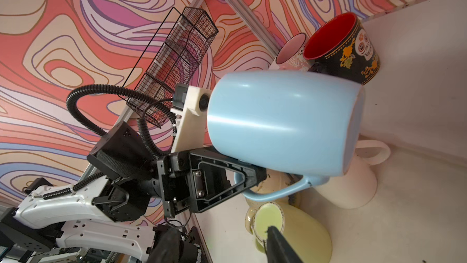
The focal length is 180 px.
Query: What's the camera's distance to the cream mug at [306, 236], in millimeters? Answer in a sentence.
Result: I'd say 249mm.
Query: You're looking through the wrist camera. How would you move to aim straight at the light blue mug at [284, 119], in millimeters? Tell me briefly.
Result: 47mm to the right and 42mm up.
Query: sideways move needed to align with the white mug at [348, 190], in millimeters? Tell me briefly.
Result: From here, 187mm to the right.
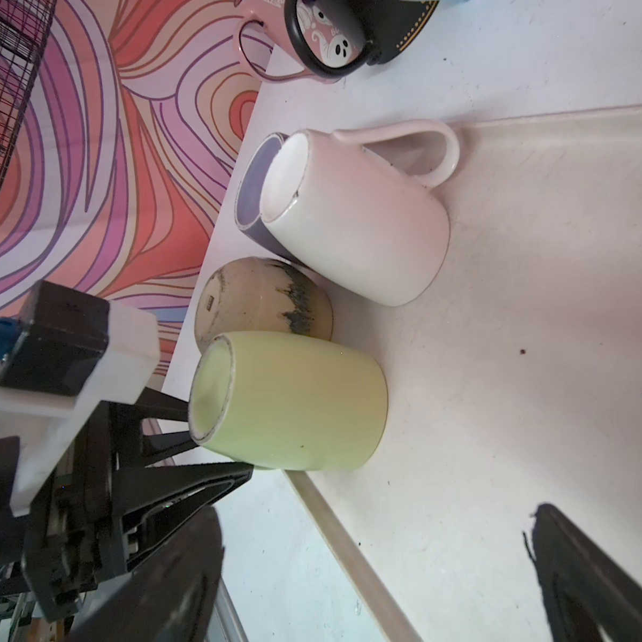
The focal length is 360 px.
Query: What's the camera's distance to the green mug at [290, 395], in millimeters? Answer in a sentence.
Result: I'd say 199mm.
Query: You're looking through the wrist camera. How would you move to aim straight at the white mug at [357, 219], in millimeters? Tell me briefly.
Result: 5mm to the left and 45mm up.
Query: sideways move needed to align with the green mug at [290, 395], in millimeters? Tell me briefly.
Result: From here, 42mm to the left.
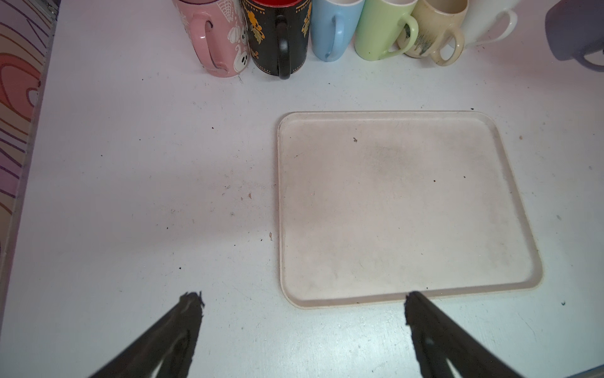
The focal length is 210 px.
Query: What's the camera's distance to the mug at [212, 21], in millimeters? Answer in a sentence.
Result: I'd say 273mm.
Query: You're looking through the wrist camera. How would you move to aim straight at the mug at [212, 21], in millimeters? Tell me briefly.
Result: 114mm to the left and 142mm up.
